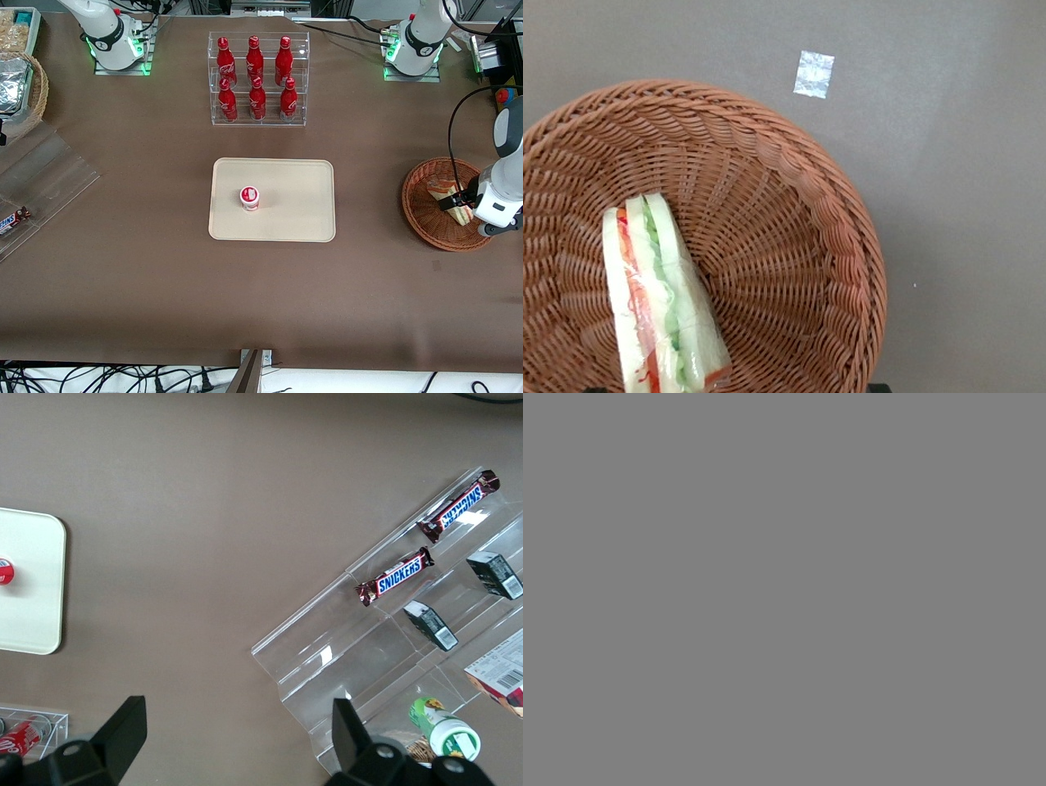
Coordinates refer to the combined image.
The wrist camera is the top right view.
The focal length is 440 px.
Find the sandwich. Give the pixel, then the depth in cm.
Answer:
[659, 305], 25.8 cm

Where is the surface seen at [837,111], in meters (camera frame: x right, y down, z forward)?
(0.038, -0.062, 0.328)

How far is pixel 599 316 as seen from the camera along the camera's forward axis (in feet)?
1.12

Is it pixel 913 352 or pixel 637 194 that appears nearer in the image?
pixel 637 194

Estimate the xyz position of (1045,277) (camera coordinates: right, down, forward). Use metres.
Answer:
(0.199, 0.062, 0.335)

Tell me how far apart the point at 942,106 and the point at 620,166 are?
0.24 meters

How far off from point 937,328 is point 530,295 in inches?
12.71

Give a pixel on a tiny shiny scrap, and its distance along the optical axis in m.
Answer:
[813, 73], 0.326 m

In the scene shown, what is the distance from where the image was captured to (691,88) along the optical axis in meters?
0.27

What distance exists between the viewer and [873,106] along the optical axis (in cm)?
32.7

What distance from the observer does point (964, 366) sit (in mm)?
347

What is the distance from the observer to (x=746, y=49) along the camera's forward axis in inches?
12.85

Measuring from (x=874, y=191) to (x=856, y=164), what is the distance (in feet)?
0.08

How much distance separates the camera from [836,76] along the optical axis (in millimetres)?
325

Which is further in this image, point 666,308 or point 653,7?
point 653,7

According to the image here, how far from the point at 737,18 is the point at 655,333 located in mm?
226

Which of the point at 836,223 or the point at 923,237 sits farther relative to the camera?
the point at 923,237

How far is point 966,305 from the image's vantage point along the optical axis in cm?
34.1

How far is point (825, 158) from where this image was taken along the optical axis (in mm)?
275
